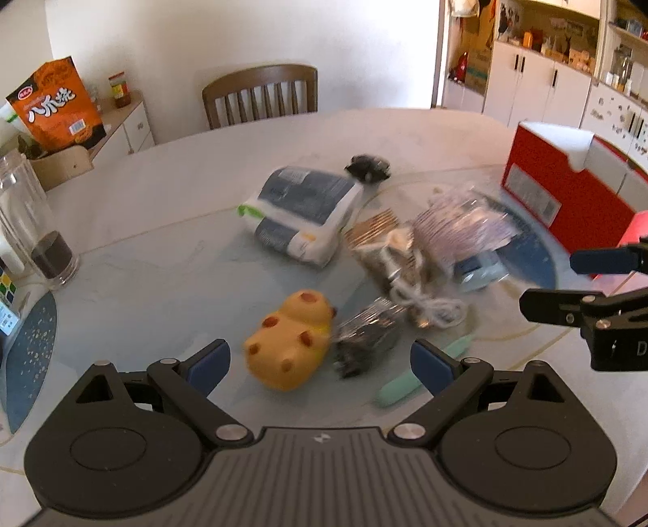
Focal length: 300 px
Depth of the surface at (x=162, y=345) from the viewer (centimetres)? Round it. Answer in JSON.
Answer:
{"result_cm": 22}
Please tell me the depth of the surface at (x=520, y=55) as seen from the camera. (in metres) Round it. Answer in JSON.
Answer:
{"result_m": 1.22}
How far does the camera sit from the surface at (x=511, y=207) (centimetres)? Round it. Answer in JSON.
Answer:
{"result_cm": 34}
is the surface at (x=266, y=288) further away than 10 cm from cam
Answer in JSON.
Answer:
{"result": true}
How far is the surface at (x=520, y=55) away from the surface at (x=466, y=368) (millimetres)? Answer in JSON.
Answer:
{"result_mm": 2127}
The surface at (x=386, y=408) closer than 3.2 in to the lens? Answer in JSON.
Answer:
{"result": false}
